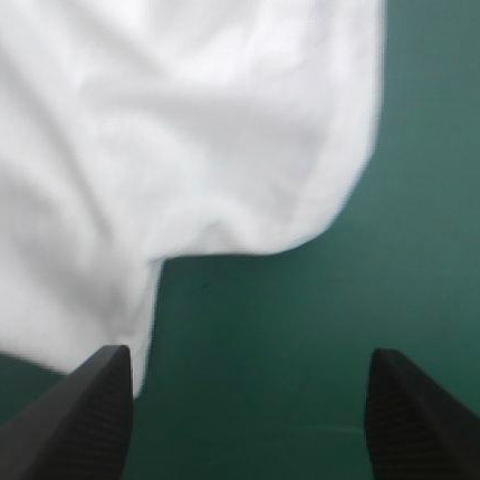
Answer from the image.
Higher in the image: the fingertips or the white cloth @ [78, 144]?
the white cloth @ [78, 144]

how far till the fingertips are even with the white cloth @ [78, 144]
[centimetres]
8.9

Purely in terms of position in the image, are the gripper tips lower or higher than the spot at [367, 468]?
higher

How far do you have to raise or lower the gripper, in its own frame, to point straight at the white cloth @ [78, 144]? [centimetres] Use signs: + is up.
3.7

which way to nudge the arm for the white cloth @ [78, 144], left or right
left

